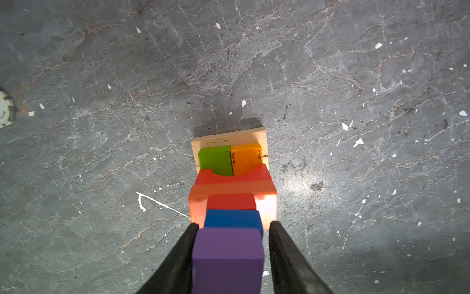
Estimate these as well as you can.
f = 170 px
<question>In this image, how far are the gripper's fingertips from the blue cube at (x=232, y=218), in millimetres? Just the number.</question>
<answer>16</answer>
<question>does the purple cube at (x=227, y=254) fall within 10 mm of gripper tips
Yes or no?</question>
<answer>No.</answer>
